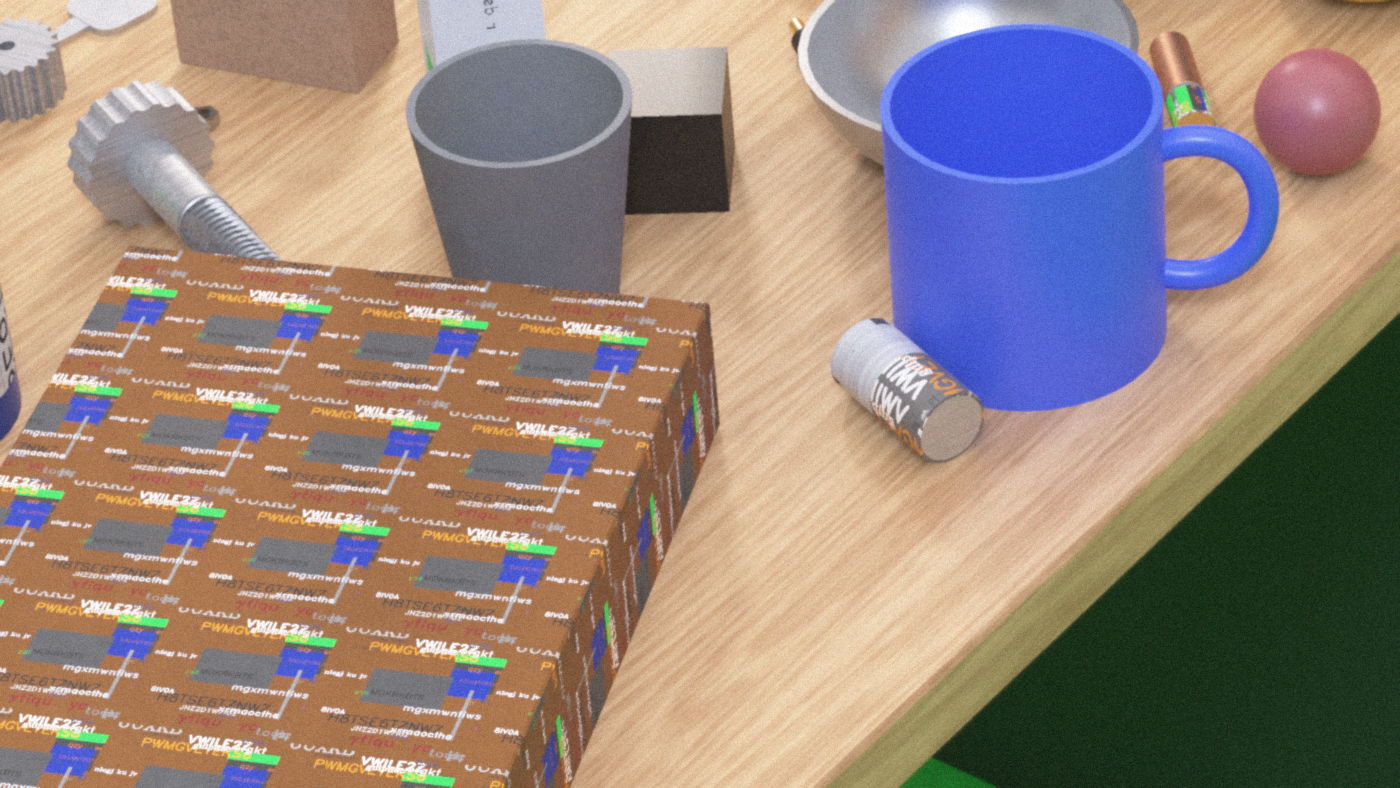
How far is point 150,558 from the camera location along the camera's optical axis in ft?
5.061

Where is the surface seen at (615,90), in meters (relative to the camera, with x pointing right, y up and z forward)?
(-0.028, 0.099, 1.674)

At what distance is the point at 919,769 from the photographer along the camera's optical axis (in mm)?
2533

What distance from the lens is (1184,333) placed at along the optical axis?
5.505 ft

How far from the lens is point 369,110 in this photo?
71.45 inches

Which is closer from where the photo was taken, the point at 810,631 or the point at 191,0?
the point at 810,631

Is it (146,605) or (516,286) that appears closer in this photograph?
(146,605)

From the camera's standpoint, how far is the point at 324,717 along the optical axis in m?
1.479

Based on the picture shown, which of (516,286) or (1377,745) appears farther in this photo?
(1377,745)

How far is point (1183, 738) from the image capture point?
2.408 meters

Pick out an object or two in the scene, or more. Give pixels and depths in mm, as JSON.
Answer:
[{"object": "battery", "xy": [1180, 80], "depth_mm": 1769}, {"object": "mug", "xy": [1050, 246], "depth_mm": 1612}]

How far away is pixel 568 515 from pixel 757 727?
0.280 ft

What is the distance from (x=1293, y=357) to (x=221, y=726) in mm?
398

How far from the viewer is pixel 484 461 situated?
5.147 feet

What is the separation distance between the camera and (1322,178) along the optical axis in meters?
1.741

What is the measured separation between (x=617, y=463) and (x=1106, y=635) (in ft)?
2.863

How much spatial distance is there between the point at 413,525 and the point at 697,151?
240 mm

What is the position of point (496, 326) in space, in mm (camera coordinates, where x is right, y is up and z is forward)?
(-64, 21, 1623)
